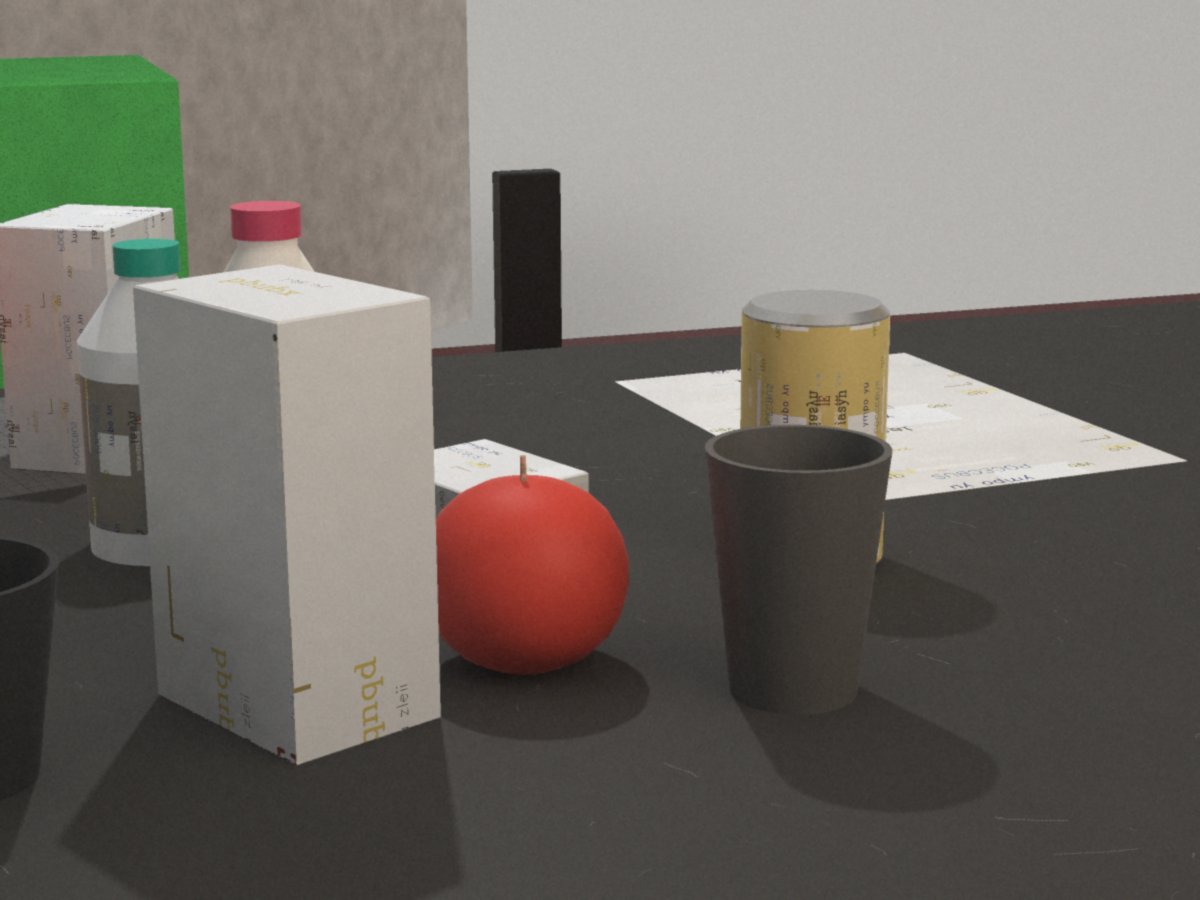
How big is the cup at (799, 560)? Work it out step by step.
Physical size: about 11.3 cm
Edges: (799, 425), (799, 714)
Size in the image = 714 - 425 = 289 px
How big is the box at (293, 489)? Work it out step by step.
Physical size: about 18.7 cm
Edges: (279, 265), (310, 760)
Size in the image = sqrt((310 - 279)^2 + (760 - 265)^2) = 496 px
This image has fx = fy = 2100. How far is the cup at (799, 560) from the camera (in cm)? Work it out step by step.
Distance = focal length * physical size / size in the image = 2100 * 11.3 / 289 = 82.1 cm
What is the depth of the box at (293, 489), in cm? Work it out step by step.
Distance = focal length * physical size / size in the image = 2100 * 18.7 / 496 = 79.2 cm
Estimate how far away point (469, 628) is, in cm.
80.3
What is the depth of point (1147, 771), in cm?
73.9
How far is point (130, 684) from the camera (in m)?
0.824
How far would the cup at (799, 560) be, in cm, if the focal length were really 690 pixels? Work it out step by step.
Distance = focal length * physical size / size in the image = 690 * 11.3 / 289 = 27.0 cm
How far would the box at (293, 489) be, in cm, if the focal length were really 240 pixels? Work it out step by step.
Distance = focal length * physical size / size in the image = 240 * 18.7 / 496 = 9.0 cm
